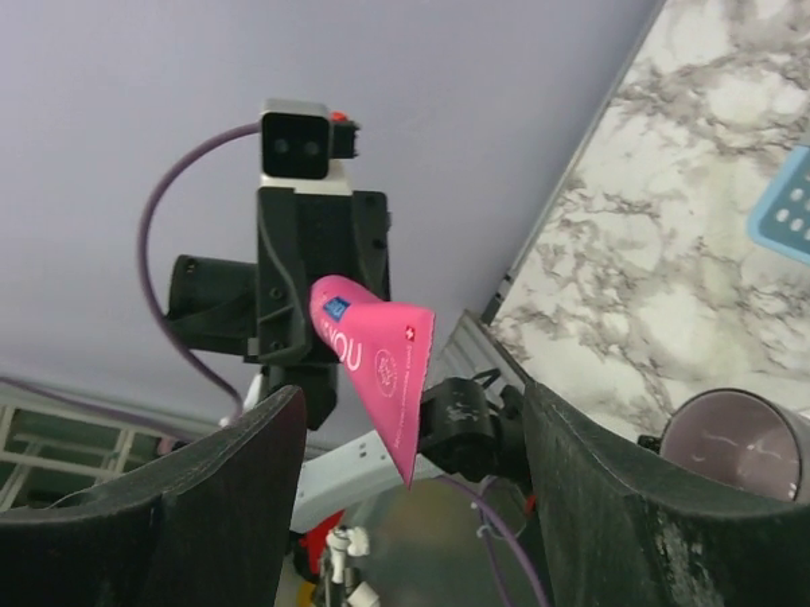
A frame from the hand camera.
> To grab the blue basket at (805,218), should the gripper move toward the left or right side of the image?
Right.
> Scanning sideways across the image, starting from which edge, right or left, would the blue basket at (805,218) turn up sooner?
Right.
